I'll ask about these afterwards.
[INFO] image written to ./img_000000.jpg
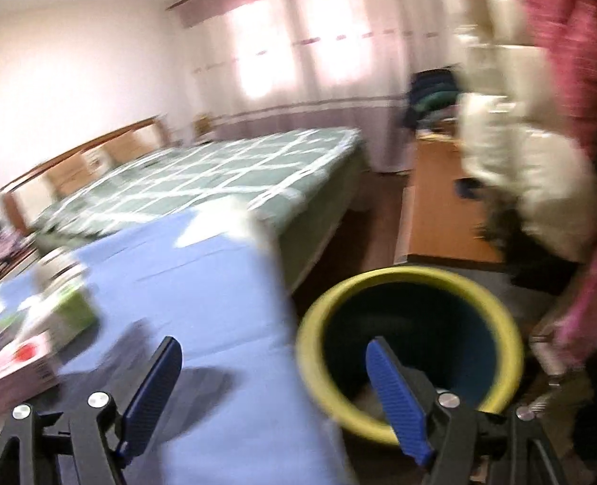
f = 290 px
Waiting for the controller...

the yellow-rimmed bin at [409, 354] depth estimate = 1.3 feet.
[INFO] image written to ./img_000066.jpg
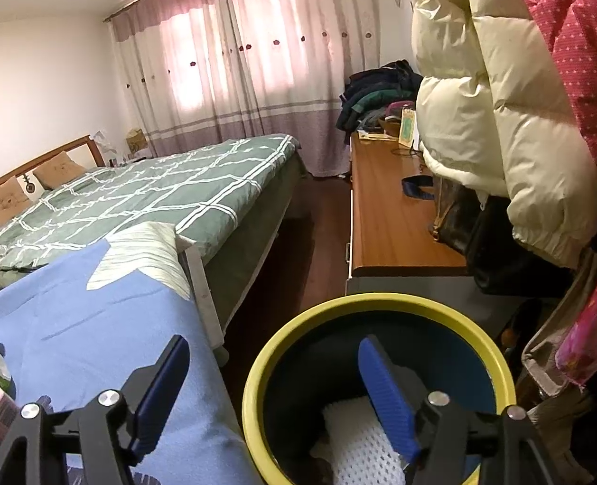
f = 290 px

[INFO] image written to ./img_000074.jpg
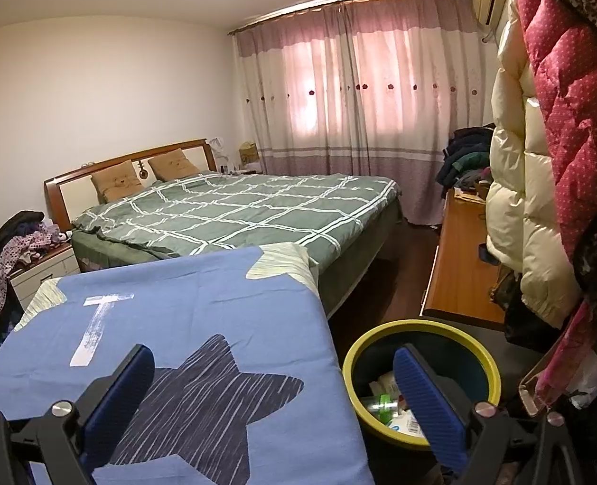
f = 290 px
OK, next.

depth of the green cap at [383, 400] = 1.3 feet.
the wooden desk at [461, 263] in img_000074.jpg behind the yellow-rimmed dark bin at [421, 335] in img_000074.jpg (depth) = 1.5 feet.
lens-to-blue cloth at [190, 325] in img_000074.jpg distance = 1.3 feet.
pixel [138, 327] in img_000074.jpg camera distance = 1.3 feet.
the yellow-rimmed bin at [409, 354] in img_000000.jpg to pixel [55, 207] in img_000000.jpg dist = 7.9 feet.
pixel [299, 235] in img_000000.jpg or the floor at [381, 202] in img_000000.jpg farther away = The floor at [381, 202] in img_000000.jpg.
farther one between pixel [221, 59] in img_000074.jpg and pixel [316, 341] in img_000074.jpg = Pixel [221, 59] in img_000074.jpg.
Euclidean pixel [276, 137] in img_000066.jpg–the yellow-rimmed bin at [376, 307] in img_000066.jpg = 6.4 feet.
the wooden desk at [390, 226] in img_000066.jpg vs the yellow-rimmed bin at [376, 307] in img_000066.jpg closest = The yellow-rimmed bin.
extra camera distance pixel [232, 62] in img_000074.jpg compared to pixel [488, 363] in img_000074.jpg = 10.0 feet.
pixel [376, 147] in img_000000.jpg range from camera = 9.0 feet.
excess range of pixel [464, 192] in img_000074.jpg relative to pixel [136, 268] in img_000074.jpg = 4.1 feet.
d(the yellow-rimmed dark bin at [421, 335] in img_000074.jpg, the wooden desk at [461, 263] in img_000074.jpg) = 1.9 feet.
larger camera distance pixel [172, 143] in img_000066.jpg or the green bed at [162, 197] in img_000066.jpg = Pixel [172, 143] in img_000066.jpg.
